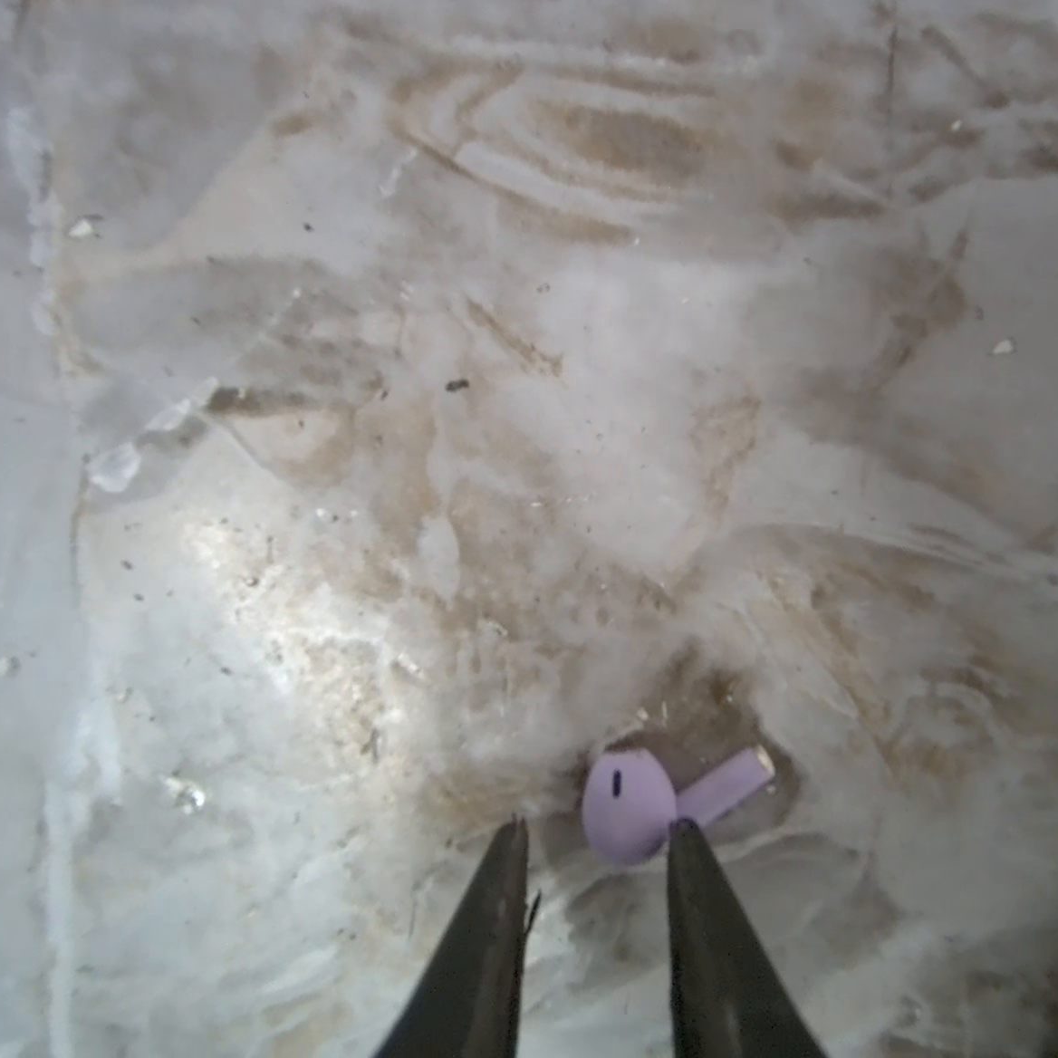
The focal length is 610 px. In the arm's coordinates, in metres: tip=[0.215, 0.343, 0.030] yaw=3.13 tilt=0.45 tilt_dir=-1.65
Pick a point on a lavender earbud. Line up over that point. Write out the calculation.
Lavender earbud: at (633, 806)
Going straight down, the gripper lands at: (591, 835)
Gap right in the picture ≈ 0.007 m
Gap up in the picture ≈ 0.004 m
Picture right, in the arm's axes = (cos(yaw), sin(yaw)) = (cos(3.13), sin(3.13)) = (-1.000, 0.012)
Picture up, in the arm's axes = (-sin(yaw), cos(yaw)) = (-0.012, -1.000)
Move = gap right × picture right + gap up × picture up = 0.007 × (-1.000, 0.012) + 0.004 × (-0.012, -1.000) = (-0.007, -0.004) m
Goal = tip + move = (0.215, 0.343) + (-0.007, -0.004) = (0.208, 0.339) m
Length of the move = √((-0.007)² + (-0.004)²) = 0.008 m
Lined up before the move (within 0.02 m)? 0.008 < 0.02, so yes
